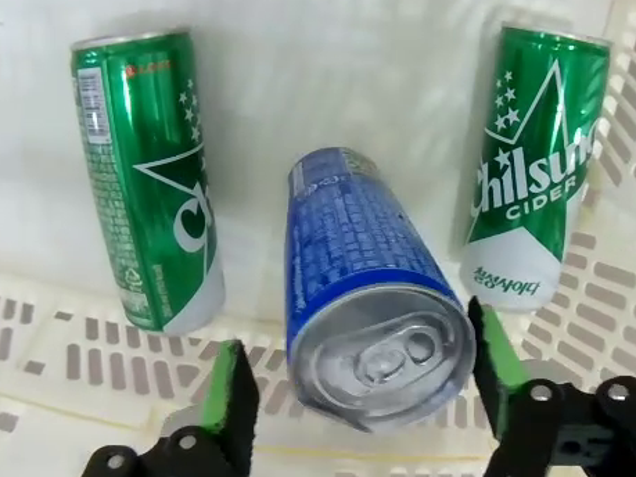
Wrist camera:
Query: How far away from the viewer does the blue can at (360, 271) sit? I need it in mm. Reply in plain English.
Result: The blue can at (360, 271) has a depth from the camera of 128mm.
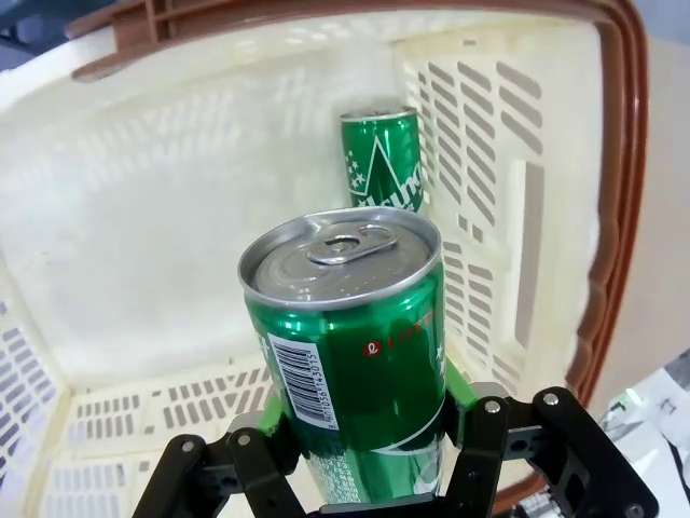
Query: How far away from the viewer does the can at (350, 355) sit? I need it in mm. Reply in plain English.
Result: The can at (350, 355) has a depth from the camera of 94mm.
